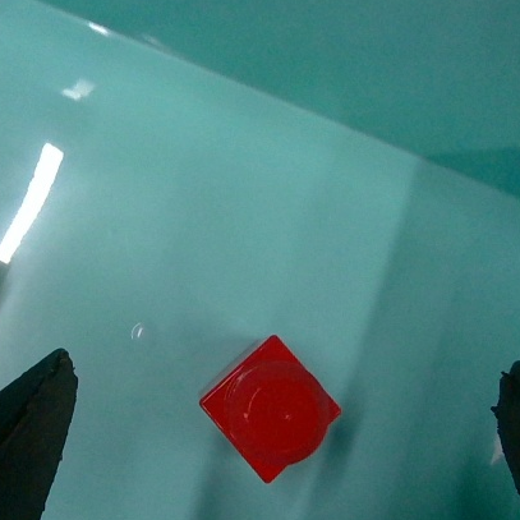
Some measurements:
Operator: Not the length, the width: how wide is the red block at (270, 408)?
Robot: approx. 27 millimeters
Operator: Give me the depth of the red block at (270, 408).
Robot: approx. 130 millimeters
